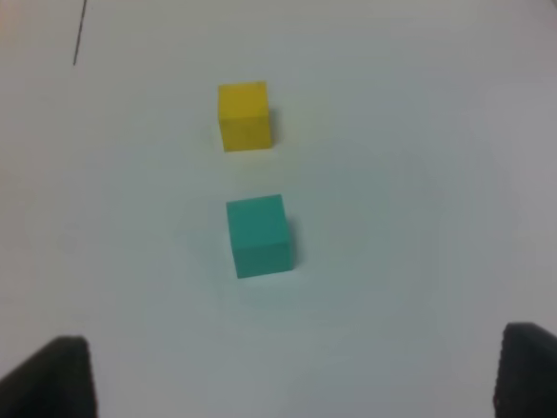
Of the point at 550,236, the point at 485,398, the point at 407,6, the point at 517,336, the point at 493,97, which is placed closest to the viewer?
the point at 517,336

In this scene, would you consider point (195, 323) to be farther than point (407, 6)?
No

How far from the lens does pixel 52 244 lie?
1.415ft

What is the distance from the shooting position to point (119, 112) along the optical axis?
0.520 m

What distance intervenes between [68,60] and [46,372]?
0.529m

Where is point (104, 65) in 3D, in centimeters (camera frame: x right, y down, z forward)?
(-16.8, -13.9, 56.4)

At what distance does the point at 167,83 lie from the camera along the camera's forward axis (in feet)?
1.786

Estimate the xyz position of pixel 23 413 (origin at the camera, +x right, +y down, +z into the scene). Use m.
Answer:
(-0.040, 0.032, 0.090)

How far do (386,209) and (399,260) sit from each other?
4.7cm

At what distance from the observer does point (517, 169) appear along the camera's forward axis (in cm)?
46.3

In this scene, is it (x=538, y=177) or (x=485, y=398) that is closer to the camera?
(x=485, y=398)

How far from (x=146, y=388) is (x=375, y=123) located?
286mm

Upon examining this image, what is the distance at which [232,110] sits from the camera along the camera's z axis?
0.459 m

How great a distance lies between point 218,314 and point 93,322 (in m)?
0.084

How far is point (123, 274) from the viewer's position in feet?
1.352

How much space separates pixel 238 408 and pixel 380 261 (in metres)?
0.142

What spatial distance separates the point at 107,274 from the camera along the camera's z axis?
1.353 ft

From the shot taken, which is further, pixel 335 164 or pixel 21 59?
pixel 21 59

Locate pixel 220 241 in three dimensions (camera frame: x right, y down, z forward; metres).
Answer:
(-0.043, 0.024, 0.428)

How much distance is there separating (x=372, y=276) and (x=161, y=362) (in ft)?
0.504

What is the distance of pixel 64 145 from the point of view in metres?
0.496

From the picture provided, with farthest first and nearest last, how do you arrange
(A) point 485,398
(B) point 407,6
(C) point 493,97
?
(B) point 407,6 → (C) point 493,97 → (A) point 485,398

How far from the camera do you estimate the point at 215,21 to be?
1.980ft
